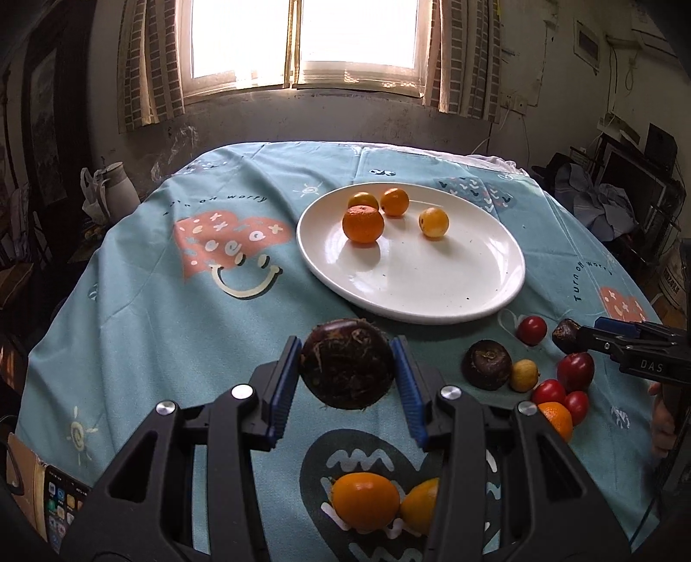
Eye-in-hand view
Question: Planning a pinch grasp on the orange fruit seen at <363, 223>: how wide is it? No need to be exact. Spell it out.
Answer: forty-six millimetres

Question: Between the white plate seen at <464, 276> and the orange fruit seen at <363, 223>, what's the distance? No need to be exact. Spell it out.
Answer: one hundred twenty-three millimetres

